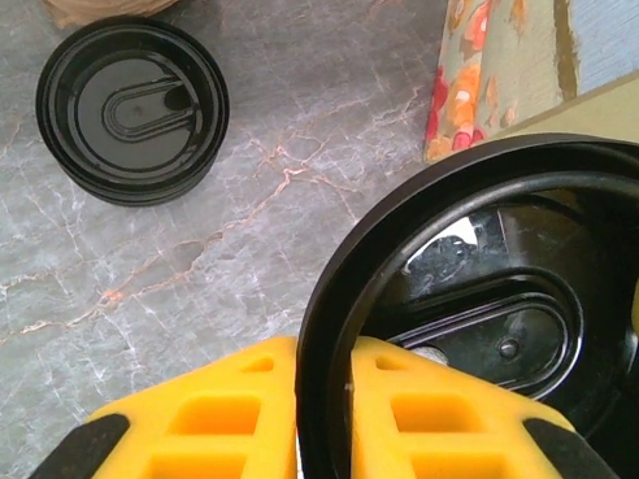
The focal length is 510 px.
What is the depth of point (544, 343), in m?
0.106
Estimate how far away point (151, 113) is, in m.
0.265
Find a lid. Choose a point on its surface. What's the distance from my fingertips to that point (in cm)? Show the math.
Where the fingertips would meet: at (323, 361), depth ≈ 9.4 cm
Lid: at (131, 103), depth ≈ 26.3 cm
Forward = object depth - fingertip depth = 26.3 - 9.4 = 16.9 cm
Right of the fingertips ≈ -9.7 cm
Down from the fingertips ≈ -7.1 cm
Straight-line distance = √(forward² + right² + down²) = √(16.9² + (-9.7)² + (-7.1)²) = 20.7 cm
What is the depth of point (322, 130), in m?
0.330
